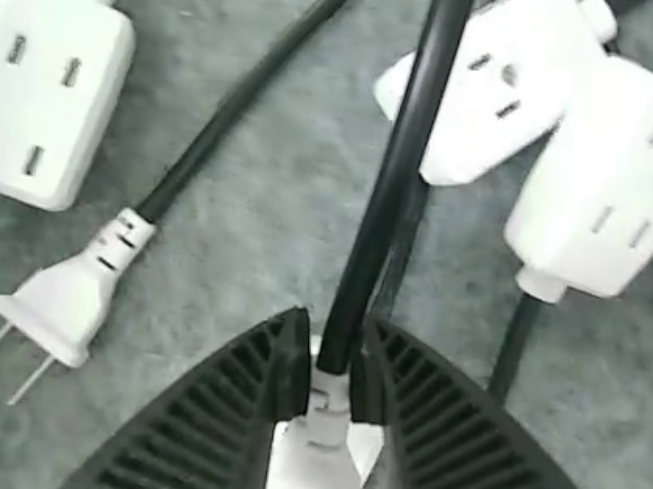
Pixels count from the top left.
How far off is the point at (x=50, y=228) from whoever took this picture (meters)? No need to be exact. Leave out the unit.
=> 0.19
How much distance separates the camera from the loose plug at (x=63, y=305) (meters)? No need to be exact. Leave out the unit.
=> 0.17
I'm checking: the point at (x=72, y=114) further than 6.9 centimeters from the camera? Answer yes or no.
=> Yes.
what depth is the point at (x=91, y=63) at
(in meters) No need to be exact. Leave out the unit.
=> 0.16
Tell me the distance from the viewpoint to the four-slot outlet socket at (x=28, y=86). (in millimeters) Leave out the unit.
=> 164
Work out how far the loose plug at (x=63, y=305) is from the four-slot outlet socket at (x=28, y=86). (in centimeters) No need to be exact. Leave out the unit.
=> 5
